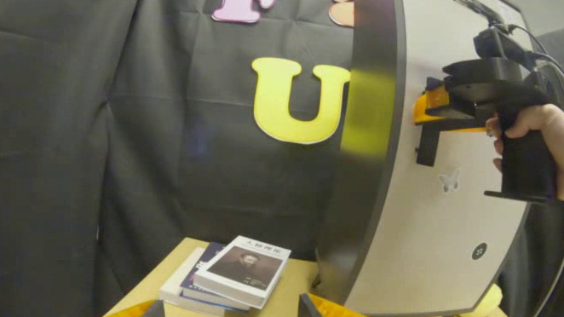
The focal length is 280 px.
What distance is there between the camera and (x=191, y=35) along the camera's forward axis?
37.86 inches

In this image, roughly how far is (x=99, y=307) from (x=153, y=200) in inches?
25.59

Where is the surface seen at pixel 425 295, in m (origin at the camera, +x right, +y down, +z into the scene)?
(0.329, 0.318, 0.460)

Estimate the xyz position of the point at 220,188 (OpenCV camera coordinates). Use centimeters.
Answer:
(-22.6, 12.6, 97.6)

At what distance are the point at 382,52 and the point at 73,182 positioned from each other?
3.316 ft

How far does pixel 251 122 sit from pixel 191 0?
0.682 metres

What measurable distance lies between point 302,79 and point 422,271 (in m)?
0.831

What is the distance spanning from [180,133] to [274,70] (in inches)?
17.70

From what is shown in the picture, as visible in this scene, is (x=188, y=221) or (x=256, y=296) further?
(x=188, y=221)

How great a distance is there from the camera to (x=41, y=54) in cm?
54.0

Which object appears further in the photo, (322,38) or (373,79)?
(322,38)

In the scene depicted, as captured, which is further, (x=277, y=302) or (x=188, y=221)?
(x=188, y=221)

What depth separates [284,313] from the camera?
23.97 inches

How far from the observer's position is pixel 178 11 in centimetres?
94.8

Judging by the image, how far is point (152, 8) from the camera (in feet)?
3.001

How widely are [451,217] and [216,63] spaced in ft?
3.132

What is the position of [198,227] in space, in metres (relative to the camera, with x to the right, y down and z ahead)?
(-0.316, 0.302, 0.987)

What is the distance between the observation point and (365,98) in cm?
62.2

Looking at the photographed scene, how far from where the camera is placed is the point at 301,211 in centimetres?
98.1

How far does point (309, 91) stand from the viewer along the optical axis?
1.004 m

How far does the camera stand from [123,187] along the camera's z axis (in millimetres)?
910
